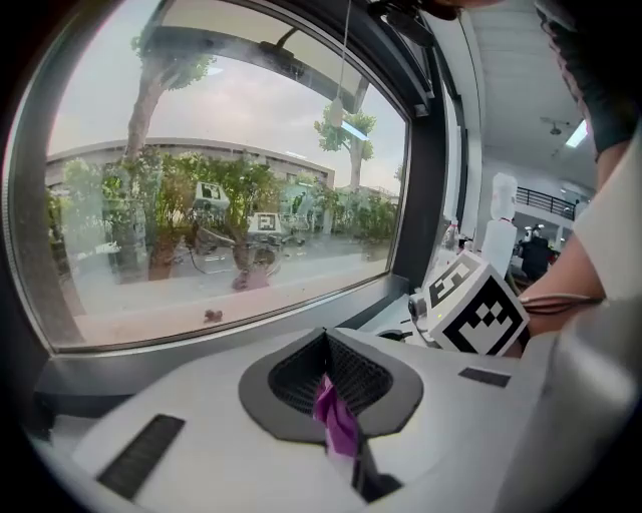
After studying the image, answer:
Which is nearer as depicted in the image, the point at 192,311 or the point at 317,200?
the point at 192,311

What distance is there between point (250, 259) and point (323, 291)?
18.5cm

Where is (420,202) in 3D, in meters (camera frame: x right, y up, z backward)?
(0.323, 0.173, -0.429)

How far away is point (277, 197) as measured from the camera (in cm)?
23.2

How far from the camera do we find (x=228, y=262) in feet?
0.684

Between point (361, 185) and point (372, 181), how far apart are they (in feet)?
0.164

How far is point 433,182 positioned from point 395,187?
12.5cm

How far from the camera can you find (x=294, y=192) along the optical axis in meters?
0.248

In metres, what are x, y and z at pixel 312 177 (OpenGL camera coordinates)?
(-0.017, 0.144, -0.261)

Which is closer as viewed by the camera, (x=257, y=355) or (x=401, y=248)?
(x=257, y=355)

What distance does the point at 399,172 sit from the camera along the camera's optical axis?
440mm

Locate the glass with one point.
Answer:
(221, 200)

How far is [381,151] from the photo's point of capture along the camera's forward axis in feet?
1.179

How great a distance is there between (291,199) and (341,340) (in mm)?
229

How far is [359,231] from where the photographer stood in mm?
387

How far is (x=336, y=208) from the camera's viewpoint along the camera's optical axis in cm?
31.7

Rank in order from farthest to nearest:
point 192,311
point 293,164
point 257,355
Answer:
point 293,164 > point 192,311 > point 257,355

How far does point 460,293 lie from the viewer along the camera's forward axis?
3.18 inches
